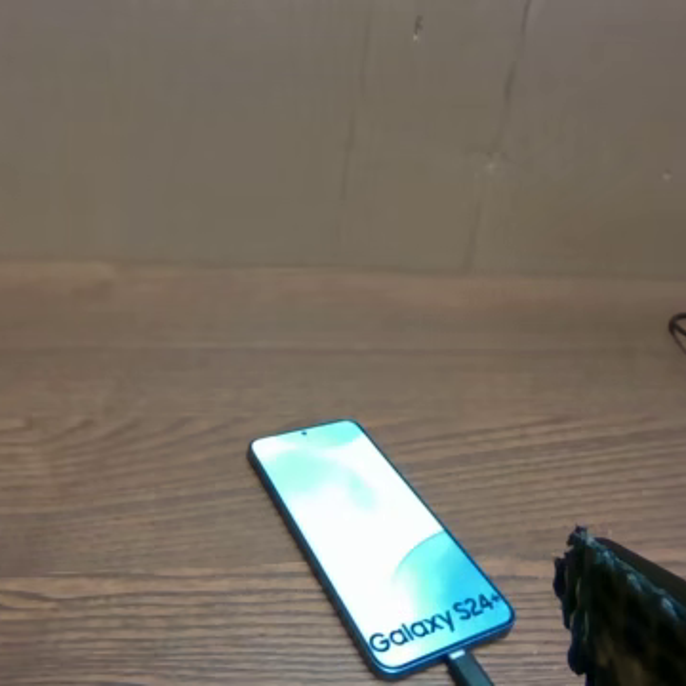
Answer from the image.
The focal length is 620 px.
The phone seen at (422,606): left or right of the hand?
right
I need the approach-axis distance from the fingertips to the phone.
around 12.8 centimetres
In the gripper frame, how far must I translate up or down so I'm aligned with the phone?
15.7 centimetres down
